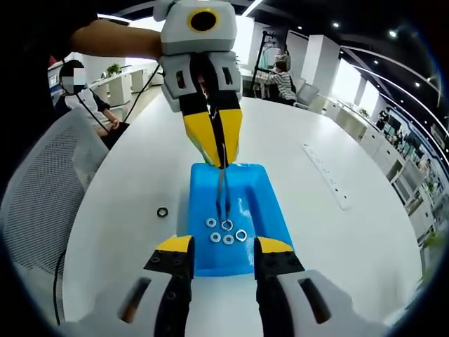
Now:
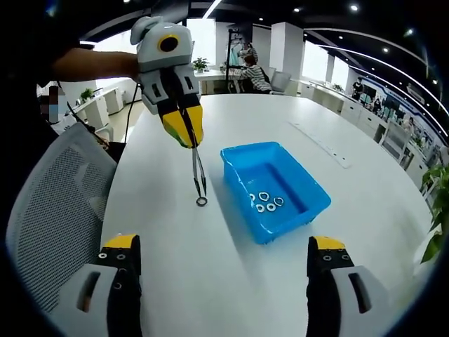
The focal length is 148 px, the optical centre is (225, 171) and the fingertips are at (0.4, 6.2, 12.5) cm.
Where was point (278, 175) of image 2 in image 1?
[254, 204]
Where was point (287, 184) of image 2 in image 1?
[259, 217]
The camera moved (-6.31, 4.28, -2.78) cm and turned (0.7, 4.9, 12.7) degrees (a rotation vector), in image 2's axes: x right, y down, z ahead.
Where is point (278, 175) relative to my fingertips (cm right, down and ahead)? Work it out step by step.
In image 1: (254, 204)
Lens distortion: small
With the camera's turn undone = (254, 204) rotated by (-0.7, -4.9, -12.7) degrees = (248, 200)
Shift in x = 248 - 278 = -30 px
Pixels from centre = 248 - 225 = 23 px
Depth = (focal length * move right - pixels from centre * move ahead) / shift = (148 * (-6.31) - 23 * (-2.78)) / (-30) = (-933.88 - (-63.94)) / (-30) = -869.94 / (-30) = 29.0 cm
Right of the camera ≈ 10.7 cm
Down from the camera ≈ 0.8 cm
From the fingertips = (right, down, depth) - fingertips = (10.7, 0.8, 29.0) - (0.4, 6.2, 12.5) = (10.3, -5.4, 16.5) cm
Would the fingertips close on that exact spot? no
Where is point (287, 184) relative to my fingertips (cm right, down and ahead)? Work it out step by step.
In image 1: (259, 217)
Lens distortion: too large to triangulate
Depth by eye ≈ 26.0 cm
Right of the camera ≈ 11.5 cm
Down from the camera ≈ 2.4 cm
From the fingertips = (right, down, depth) - fingertips = (11.5, 2.4, 26.0) - (0.4, 6.2, 12.5) = (11.1, -3.8, 13.5) cm
Would the fingertips close on that exact spot? no
